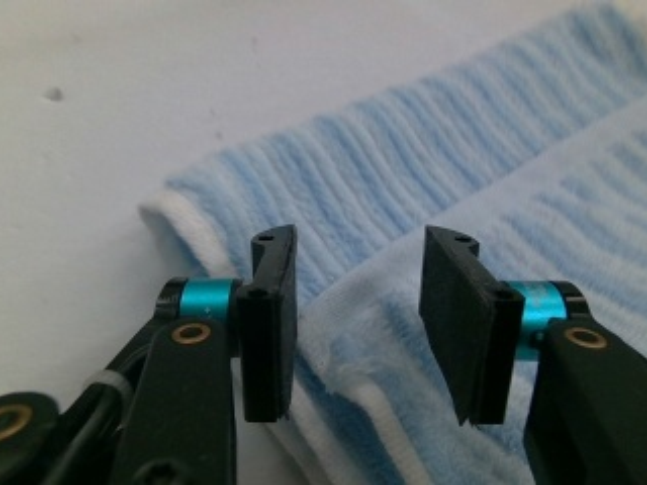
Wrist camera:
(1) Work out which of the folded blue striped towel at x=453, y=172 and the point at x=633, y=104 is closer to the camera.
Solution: the folded blue striped towel at x=453, y=172
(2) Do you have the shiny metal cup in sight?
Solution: nope
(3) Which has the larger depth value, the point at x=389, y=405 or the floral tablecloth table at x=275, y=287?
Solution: I don't see any floral tablecloth table in this image.
